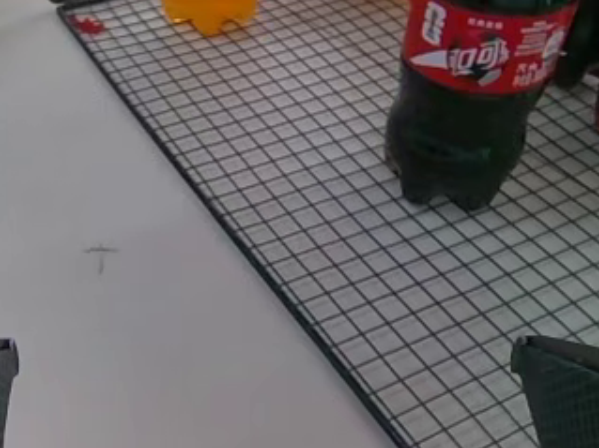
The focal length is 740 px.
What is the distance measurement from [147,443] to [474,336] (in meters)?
0.133

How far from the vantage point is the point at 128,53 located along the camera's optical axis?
0.439 m

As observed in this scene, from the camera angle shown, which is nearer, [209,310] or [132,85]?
[209,310]

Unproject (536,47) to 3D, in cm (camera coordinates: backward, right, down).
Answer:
(-30.1, 8.8, -6.5)

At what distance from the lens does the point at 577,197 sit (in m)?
0.366

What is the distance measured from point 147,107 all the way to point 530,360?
1.078 feet

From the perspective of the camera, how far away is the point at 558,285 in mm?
320

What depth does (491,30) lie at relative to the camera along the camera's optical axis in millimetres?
294

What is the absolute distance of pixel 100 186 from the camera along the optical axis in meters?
0.348

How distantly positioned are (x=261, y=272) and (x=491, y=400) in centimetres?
10.3

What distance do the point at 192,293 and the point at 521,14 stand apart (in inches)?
6.34

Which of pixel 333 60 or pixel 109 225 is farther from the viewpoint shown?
pixel 333 60

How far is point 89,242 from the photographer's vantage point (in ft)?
1.046

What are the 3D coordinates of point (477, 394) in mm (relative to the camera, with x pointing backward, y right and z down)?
(-275, 65, 63)

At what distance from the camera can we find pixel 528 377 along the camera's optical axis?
3.93 inches

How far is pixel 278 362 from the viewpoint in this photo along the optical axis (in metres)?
0.279

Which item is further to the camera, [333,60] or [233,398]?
[333,60]

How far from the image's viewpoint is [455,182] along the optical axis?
1.114 feet

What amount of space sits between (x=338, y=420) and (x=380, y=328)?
46 mm

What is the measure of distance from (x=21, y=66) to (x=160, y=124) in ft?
0.334

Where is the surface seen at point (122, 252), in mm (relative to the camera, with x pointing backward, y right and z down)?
(-316, -76, 12)
